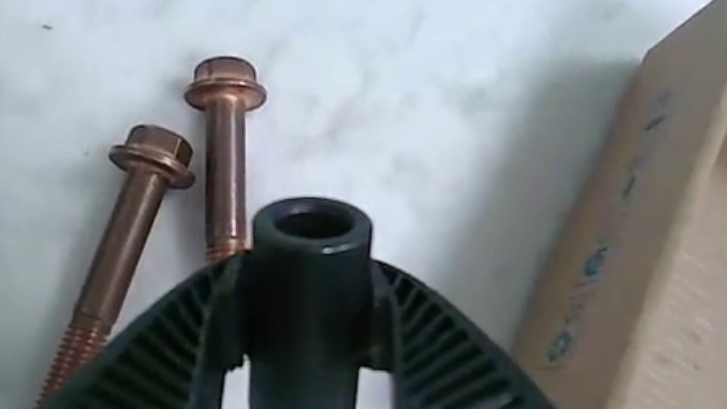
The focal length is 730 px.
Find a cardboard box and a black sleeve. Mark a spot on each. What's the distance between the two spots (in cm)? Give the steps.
Cardboard box: pixel (722, 280), depth ≈ 22.1 cm
Black sleeve: pixel (307, 322), depth ≈ 12.0 cm
Gap across the image ≈ 12.0 cm
Depth gap = 22.1 − 12.0 = 10.1 cm
Distance = √(gap across the image² + depth gap²) = √(12.0² + 10.1²) = 15.7 cm
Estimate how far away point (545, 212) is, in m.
0.216
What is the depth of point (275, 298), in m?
0.120
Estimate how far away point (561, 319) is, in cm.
18.5
